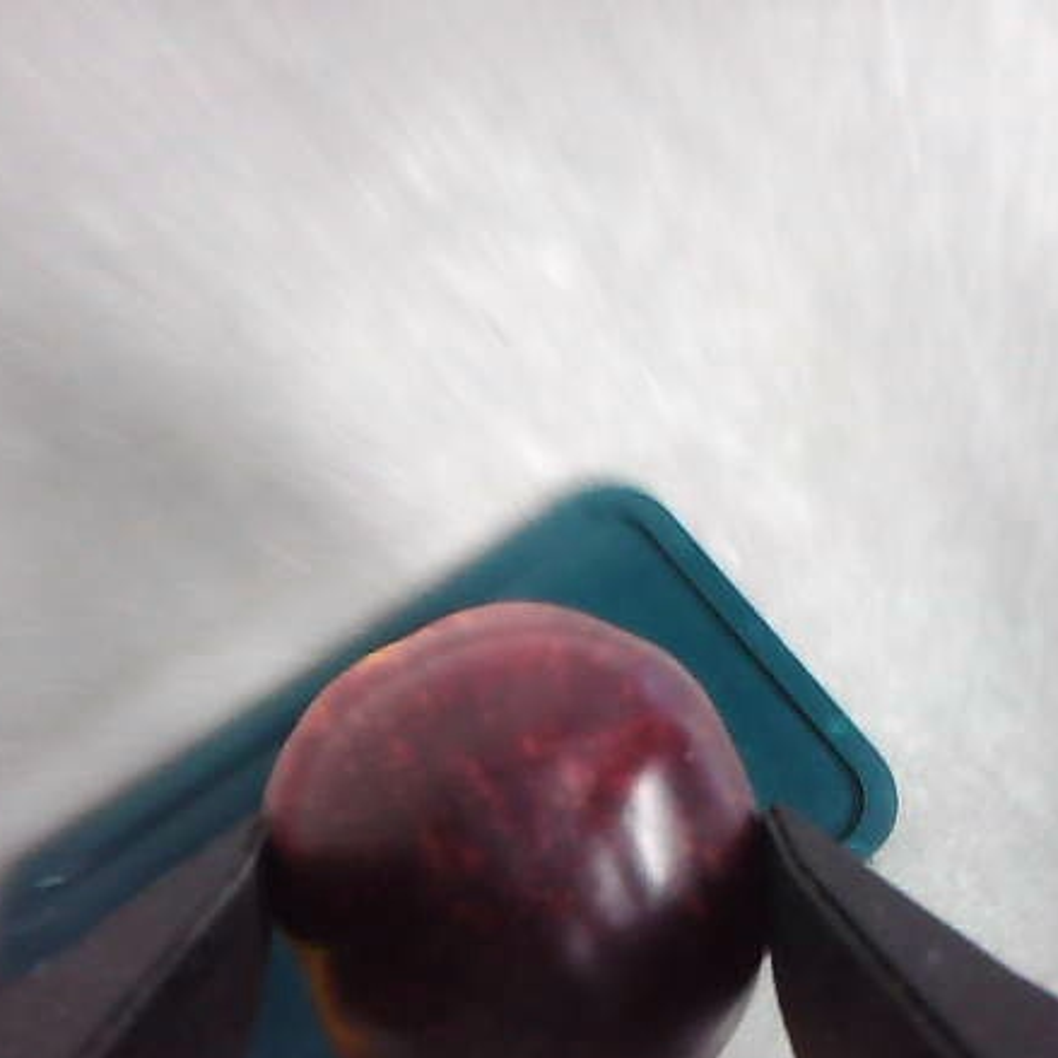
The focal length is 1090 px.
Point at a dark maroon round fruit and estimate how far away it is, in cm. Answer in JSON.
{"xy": [512, 808], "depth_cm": 11.0}
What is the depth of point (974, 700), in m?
0.402
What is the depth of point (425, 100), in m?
0.462
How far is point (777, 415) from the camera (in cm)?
43.5
